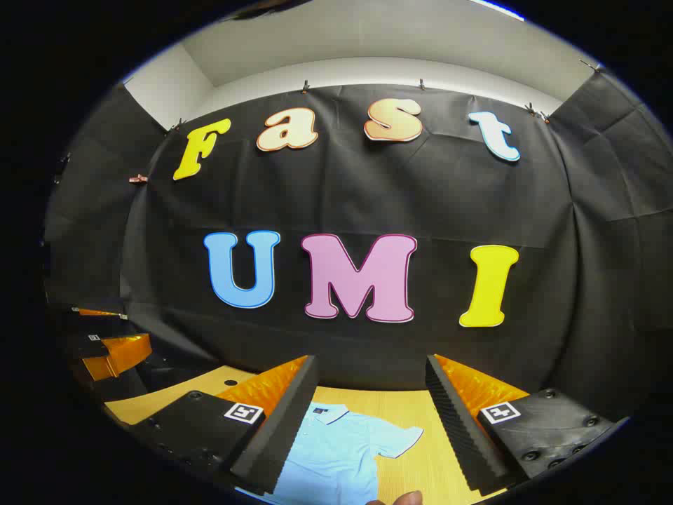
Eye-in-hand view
**Question:** distance the surface at (369, 233) and the surface at (233, 156)
Answer in a sentence.
**Answer:** As the crow flies, the surface at (369, 233) to the surface at (233, 156) is 63.4 centimetres.

**Question:** Does the surface at (390, 214) lie farther from the camera than the surface at (217, 365)?
**Answer:** no

**Question:** So is the surface at (260, 167) further from the camera than 40 centimetres, would you say?
**Answer:** yes

